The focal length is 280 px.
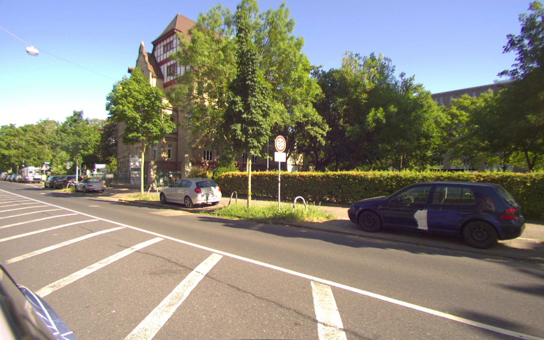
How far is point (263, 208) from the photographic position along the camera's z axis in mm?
11647

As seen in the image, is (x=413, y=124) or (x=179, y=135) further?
(x=179, y=135)

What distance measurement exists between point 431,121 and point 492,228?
1661 inches

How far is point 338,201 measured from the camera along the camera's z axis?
13.9 m

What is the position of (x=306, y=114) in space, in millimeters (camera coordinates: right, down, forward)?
(3164, -4366, 23313)

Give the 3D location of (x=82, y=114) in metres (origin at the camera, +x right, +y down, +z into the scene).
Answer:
(-18.09, -5.21, 27.52)

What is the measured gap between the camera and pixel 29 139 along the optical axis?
65929 millimetres

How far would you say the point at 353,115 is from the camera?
97.1 ft

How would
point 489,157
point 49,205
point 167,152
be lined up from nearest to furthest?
point 49,205 → point 167,152 → point 489,157

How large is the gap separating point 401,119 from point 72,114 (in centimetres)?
3102

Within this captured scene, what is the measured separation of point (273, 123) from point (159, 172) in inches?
967

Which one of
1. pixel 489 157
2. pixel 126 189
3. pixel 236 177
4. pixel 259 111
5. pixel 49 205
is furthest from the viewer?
pixel 489 157

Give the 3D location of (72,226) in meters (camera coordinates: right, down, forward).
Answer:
(-5.42, 1.56, 7.87)

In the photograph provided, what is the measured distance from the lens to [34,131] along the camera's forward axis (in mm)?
67207

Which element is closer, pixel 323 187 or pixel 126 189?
pixel 323 187

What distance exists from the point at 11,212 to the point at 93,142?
61.5 ft

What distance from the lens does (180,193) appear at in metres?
13.9

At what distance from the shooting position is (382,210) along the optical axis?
7632mm

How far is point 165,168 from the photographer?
1319 inches

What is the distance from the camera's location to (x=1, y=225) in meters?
8.18

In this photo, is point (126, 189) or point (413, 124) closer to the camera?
point (413, 124)

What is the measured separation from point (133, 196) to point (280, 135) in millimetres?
15443

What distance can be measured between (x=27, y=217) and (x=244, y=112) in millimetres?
8456
